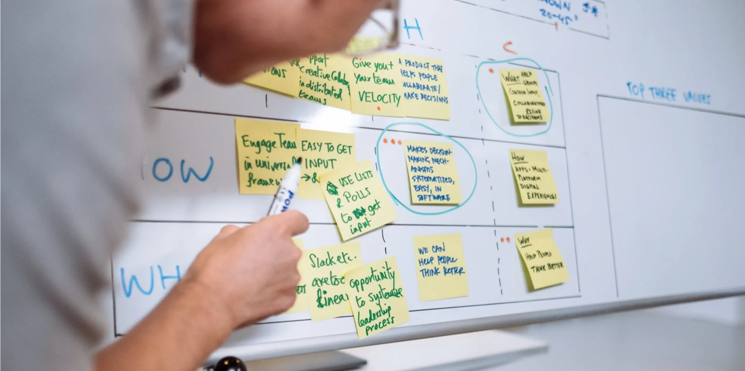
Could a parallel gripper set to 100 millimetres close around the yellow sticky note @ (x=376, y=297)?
Yes.
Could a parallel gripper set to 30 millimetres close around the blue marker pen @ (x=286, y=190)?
Yes.
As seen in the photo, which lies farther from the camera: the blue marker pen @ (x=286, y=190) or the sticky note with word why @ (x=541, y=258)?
The sticky note with word why, I'd say.
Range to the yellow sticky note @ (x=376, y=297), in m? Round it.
Maybe 0.64 metres.
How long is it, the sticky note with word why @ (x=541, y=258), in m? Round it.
I'd guess 0.08 metres.
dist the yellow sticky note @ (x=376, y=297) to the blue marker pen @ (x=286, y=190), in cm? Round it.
Just about 16 centimetres.
